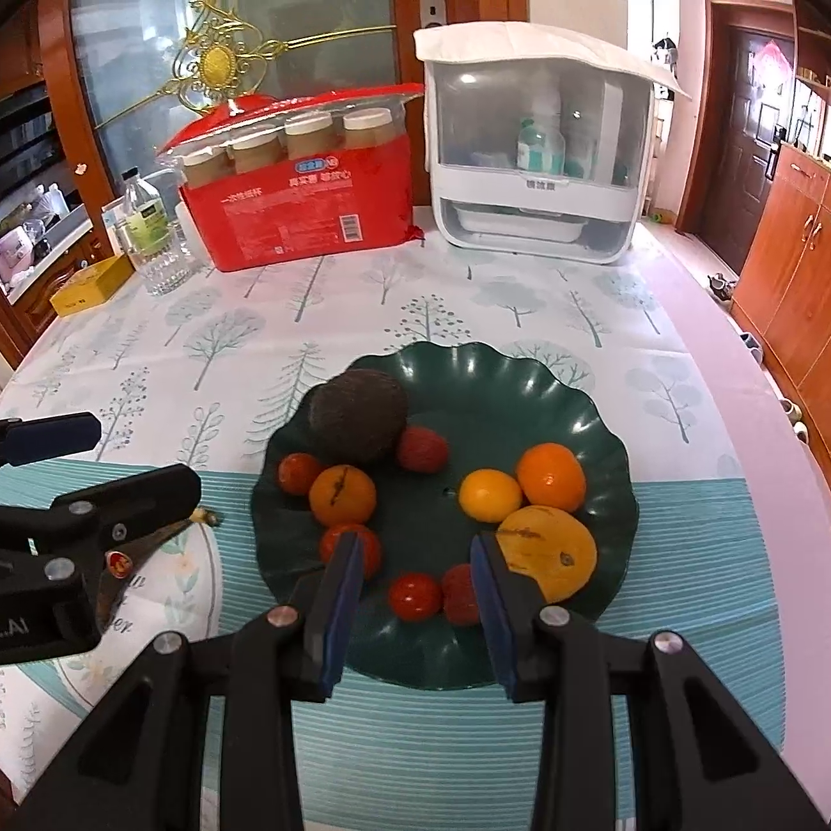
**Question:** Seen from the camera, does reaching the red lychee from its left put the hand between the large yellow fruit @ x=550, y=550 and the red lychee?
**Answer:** no

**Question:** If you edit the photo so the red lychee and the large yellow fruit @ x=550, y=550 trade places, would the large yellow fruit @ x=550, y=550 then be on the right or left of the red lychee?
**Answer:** left

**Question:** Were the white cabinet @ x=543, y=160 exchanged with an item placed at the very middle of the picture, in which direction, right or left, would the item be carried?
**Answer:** right

